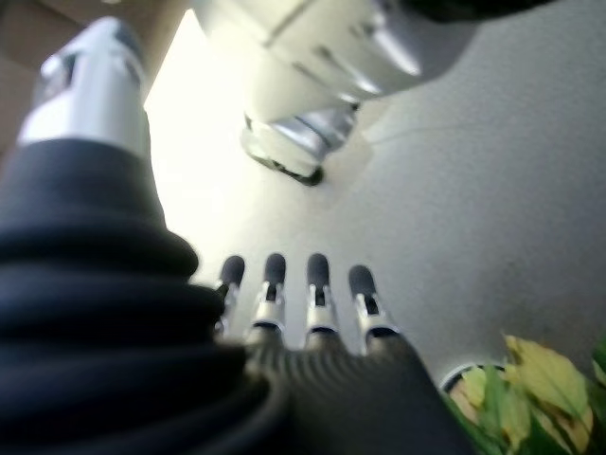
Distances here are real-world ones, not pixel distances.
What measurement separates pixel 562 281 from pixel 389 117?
45.1cm

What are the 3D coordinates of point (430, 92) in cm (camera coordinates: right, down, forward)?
(27.0, -21.3, 56.7)

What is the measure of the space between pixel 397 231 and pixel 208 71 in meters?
0.47

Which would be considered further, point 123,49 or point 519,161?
point 519,161

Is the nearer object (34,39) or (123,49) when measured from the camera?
(123,49)

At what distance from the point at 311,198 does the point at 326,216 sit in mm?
47

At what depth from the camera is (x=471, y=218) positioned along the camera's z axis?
582 millimetres

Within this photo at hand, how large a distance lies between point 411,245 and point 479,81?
1.072 ft

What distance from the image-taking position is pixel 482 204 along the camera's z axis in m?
0.58

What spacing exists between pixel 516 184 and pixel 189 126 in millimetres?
625

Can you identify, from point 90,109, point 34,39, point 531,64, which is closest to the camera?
point 90,109

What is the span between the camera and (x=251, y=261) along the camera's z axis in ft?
1.94

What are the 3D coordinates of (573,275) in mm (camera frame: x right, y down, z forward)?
(543, 129, 579)

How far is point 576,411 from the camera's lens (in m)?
0.35

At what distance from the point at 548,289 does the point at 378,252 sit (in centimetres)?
32.1

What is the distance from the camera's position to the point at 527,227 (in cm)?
58.2

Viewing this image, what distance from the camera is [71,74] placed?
0.07 metres

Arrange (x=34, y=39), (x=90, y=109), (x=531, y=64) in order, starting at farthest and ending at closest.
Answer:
(x=531, y=64) → (x=34, y=39) → (x=90, y=109)

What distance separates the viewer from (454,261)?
58.5 cm

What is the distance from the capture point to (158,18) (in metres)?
0.47

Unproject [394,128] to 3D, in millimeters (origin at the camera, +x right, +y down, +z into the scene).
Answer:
(206, -149, 568)

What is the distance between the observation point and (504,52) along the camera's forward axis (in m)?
0.57

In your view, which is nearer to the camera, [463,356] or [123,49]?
[123,49]
